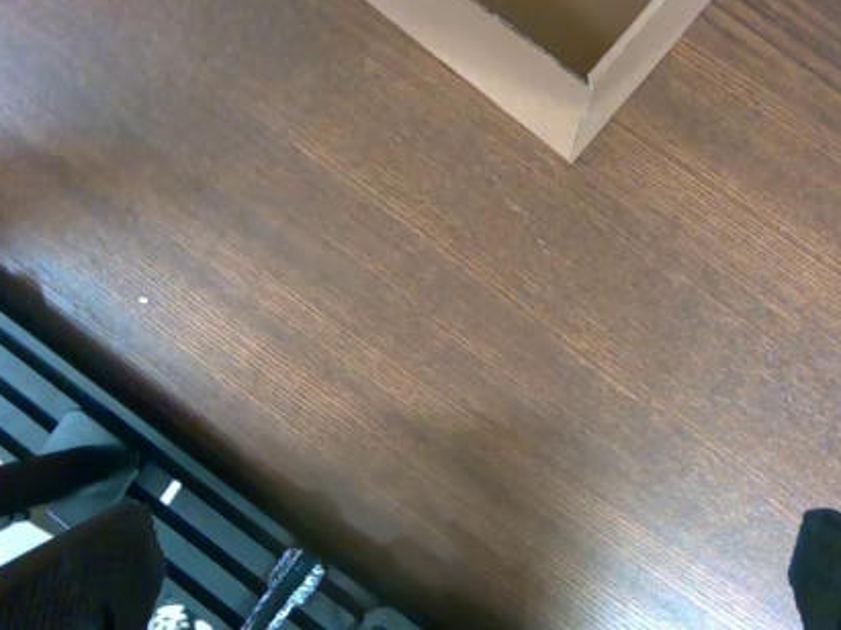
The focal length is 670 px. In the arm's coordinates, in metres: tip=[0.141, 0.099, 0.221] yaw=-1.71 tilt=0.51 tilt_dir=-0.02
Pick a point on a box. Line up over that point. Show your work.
Box: at (551, 9)
Where the gripper would land: (512, 398)
Gap right in the picture ≈ 0.019 m
Gap up in the picture ≈ 0.198 m
Picture right, in the arm's axes = (cos(yaw), sin(yaw)) = (cos(-1.71), sin(-1.71)) = (-0.139, -0.990)
Picture up, in the arm's axes = (-sin(yaw), cos(yaw)) = (0.990, -0.139)
Move = gap right × picture right + gap up × picture up = 0.019 × (-0.139, -0.990) + 0.198 × (0.990, -0.139) = (0.193, -0.046) m
Target = tip + move = (0.141, 0.099) + (0.193, -0.046) = (0.334, 0.053) m
Length of the move = √(0.193² + (-0.046)²) = 0.198 m
Lined up before moving (within 0.02 m)? 0.198 ≥ 0.02, so no
